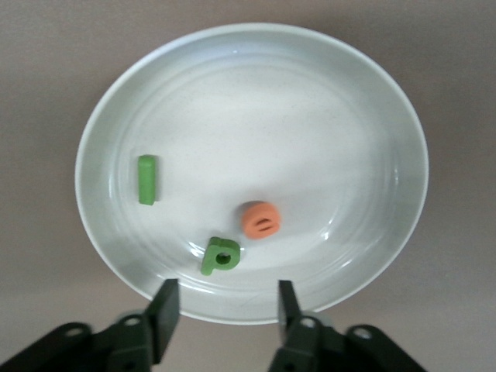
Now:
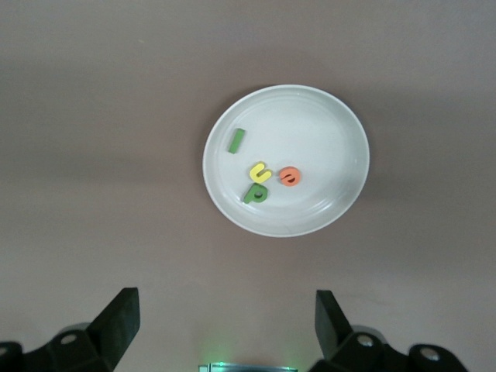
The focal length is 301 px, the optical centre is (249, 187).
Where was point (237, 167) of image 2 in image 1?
[170, 222]
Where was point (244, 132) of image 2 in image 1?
[156, 159]
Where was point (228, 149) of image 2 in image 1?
[138, 199]
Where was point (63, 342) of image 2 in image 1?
on the gripper
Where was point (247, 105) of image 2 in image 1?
[136, 106]
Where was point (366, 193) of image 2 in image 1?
[424, 209]
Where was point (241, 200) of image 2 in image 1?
[196, 273]
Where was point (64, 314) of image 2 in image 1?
out of view
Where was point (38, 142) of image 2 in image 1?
out of view
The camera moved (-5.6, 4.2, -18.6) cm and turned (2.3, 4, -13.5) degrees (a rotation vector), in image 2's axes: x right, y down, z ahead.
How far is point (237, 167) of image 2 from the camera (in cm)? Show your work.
Same point in image 1: (170, 222)
Lens distortion: small
With the camera's turn undone = (170, 222) rotated by (-2.3, -4, 13.5) degrees = (139, 213)
Shift in x = 139 − 237 = -98 px
Pixels from centre = 139 − 249 = -110 px
Depth = (focal length × move right − pixels from centre × move ahead) / shift = (301 × (-5.6) − (-110) × (-18.6)) / (-98) = (-1685.6 − 2046) / (-98) = -3731.6 / (-98) = 38.1 cm
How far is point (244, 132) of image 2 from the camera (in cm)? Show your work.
Same point in image 1: (156, 159)
Lens distortion: small
With the camera's turn undone = (156, 159) rotated by (-2.3, -4, 13.5) degrees = (141, 147)
Shift in x = 141 − 244 = -103 px
Pixels from centre = 141 − 249 = -108 px
Depth = (focal length × move right − pixels from centre × move ahead) / shift = (301 × (-5.6) − (-108) × (-18.6)) / (-103) = (-1685.6 − 2008.8) / (-103) = -3694.4 / (-103) = 35.9 cm
